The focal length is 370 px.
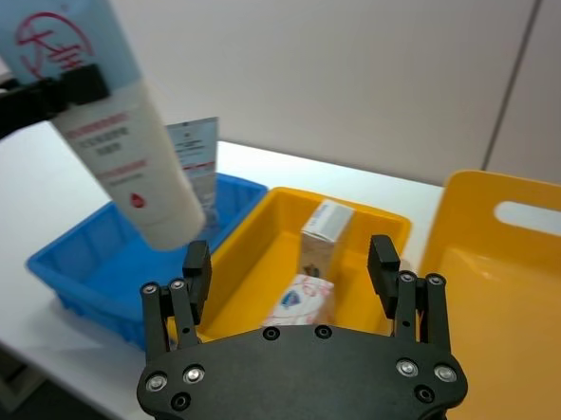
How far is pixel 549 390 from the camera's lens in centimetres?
33.7

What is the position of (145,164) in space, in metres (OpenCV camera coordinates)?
(-0.084, -0.028, 0.231)

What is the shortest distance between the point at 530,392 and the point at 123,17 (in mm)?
777

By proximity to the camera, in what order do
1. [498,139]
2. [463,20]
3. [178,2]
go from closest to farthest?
[463,20]
[498,139]
[178,2]

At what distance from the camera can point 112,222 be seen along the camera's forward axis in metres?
0.48

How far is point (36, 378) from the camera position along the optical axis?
40.42 inches

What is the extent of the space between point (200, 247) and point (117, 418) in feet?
0.88

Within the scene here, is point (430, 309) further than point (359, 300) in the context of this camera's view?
No

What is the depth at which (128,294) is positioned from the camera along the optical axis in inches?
17.57

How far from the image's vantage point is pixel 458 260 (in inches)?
18.25

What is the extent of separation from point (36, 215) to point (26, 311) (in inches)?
7.95

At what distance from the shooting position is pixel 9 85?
0.20 metres

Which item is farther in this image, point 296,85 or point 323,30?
point 296,85

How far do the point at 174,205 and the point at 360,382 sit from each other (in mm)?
186

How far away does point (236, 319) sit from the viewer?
16.11 inches

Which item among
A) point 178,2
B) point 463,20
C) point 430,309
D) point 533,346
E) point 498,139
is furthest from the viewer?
point 178,2

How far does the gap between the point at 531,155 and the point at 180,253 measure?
18.84 inches

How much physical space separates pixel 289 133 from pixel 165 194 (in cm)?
42.6

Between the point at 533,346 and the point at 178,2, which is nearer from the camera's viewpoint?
the point at 533,346

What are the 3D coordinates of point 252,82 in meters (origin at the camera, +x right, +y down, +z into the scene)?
(-0.047, -0.212, 0.613)

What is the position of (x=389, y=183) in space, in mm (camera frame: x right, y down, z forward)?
(173, -42, 594)

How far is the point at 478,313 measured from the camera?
1.323 feet

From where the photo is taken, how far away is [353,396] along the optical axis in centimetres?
10.0
